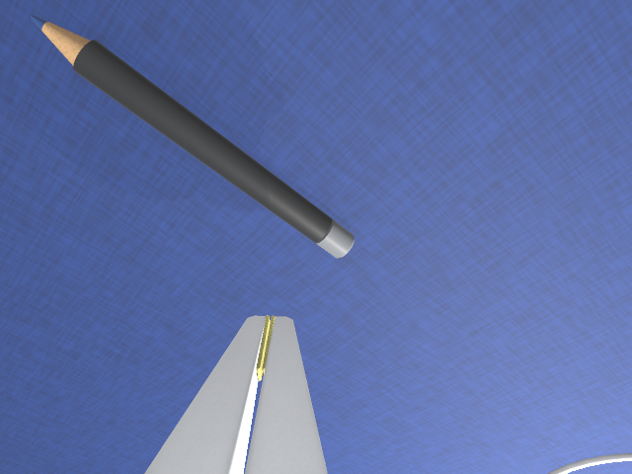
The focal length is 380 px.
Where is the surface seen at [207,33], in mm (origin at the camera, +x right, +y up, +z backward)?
(-38, 71, -133)

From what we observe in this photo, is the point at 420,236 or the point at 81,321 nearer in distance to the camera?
the point at 420,236

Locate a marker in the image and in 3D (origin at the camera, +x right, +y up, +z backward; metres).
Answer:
(196, 136), at (-0.045, 0.037, -0.141)

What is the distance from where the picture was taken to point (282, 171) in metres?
0.161

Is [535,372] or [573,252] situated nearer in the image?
[573,252]

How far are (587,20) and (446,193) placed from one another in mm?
73

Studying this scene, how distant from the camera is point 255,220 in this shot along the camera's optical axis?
175mm

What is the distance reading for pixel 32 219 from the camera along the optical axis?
0.179 m

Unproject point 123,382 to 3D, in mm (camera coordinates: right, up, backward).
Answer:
(-125, -95, -247)

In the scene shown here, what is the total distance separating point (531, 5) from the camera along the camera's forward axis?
125 mm

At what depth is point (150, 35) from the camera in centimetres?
13.4

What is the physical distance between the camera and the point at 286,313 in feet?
0.680

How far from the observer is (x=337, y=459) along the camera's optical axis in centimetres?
29.2

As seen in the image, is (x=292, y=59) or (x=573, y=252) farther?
(x=573, y=252)

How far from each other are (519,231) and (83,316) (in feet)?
0.764

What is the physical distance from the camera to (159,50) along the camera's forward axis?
13.7 centimetres

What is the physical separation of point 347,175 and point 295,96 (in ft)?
0.126

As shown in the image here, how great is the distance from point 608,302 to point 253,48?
0.684 ft
